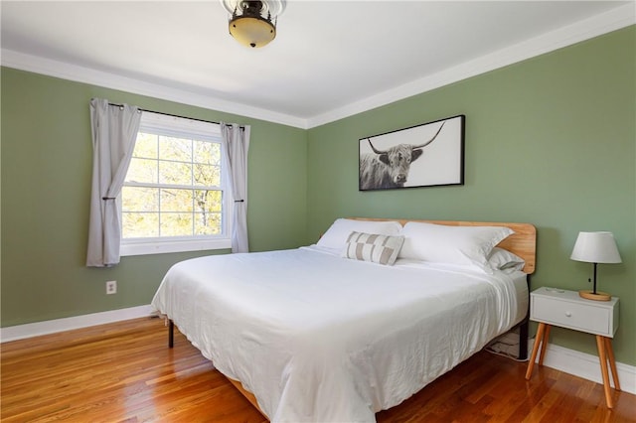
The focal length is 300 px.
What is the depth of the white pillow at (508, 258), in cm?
229.7
